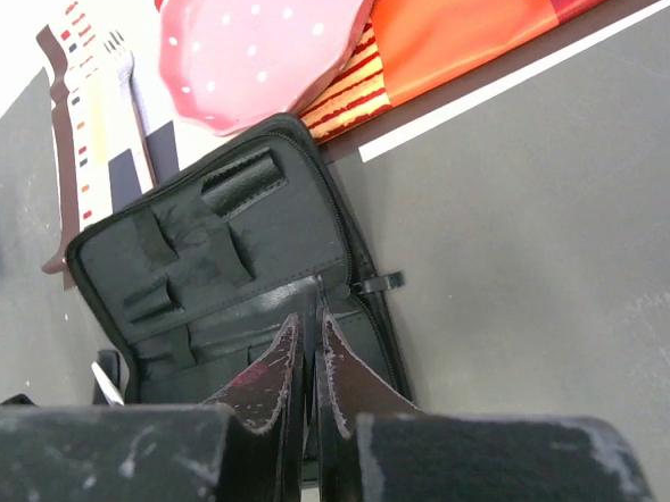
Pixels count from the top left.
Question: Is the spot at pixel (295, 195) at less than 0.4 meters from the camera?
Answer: Yes

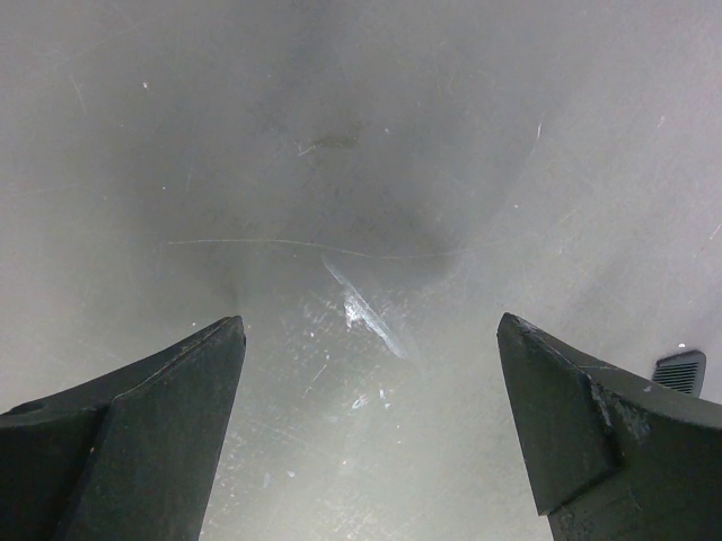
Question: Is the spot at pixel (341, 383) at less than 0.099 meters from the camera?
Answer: No

